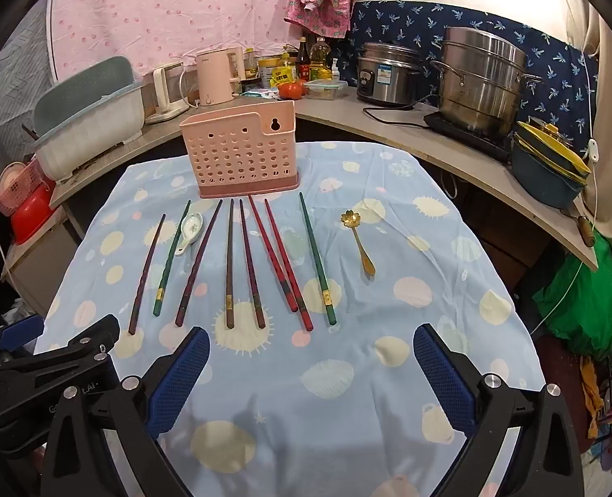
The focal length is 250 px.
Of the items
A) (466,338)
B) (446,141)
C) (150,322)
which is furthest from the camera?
(446,141)

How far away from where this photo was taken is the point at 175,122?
2.263ft

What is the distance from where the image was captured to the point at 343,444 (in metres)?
0.162

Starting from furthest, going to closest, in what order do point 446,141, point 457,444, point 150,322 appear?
point 446,141 > point 150,322 > point 457,444

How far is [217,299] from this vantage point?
0.277 meters

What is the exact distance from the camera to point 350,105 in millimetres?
813

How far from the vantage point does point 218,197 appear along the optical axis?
1.421ft

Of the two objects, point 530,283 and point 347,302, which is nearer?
point 347,302

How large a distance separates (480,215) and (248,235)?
23.94 inches

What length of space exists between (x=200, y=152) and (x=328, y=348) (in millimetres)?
354

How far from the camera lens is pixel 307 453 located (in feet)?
0.515

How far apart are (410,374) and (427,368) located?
5.36 inches

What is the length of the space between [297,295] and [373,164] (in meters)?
0.328

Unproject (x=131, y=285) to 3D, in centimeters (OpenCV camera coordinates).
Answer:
(-24.7, 4.9, 29.3)

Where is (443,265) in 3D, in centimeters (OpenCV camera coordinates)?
(17.6, 2.0, 29.0)

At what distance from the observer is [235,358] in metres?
0.225

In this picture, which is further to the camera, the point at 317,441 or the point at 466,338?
the point at 466,338

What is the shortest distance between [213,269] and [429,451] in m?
0.316

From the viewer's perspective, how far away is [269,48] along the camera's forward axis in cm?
98.7

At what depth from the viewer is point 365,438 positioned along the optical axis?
164 mm

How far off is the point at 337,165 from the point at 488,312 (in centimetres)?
37.5

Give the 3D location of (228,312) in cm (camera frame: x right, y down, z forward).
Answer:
(-8.4, 6.8, 26.0)

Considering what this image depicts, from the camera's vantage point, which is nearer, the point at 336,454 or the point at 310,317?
the point at 336,454
